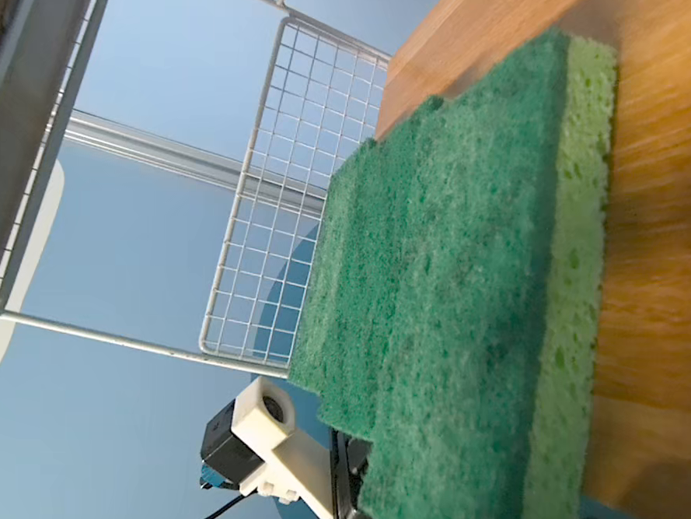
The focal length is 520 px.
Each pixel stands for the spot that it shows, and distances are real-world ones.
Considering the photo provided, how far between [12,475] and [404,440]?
0.726 m

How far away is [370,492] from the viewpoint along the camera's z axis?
167mm

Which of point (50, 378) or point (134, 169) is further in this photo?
point (134, 169)

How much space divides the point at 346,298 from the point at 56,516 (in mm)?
636

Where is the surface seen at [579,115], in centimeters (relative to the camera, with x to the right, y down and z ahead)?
(5.8, -3.3, 12.2)

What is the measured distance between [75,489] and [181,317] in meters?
0.239

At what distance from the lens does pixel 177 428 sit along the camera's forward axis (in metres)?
0.780

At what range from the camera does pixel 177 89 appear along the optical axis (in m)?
0.713

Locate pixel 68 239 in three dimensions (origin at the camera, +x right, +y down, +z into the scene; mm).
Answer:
(-377, -27, 786)

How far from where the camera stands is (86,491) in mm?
731

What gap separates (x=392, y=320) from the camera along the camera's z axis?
21.6 cm

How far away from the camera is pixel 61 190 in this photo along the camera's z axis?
79.6cm

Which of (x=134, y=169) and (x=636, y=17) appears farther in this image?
(x=134, y=169)

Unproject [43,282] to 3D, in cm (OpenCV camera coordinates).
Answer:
(-39.7, 2.9, 76.5)

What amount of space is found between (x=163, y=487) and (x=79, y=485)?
10.0 centimetres

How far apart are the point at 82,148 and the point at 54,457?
1.304 feet

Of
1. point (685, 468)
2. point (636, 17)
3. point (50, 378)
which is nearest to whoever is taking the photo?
point (685, 468)

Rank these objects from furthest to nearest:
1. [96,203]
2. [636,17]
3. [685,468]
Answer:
[96,203] > [636,17] > [685,468]

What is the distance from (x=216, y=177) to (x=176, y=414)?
1.108 ft

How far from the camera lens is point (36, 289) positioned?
761mm

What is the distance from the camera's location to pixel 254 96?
688mm

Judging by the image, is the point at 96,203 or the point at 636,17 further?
the point at 96,203

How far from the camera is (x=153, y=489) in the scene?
75.6 cm
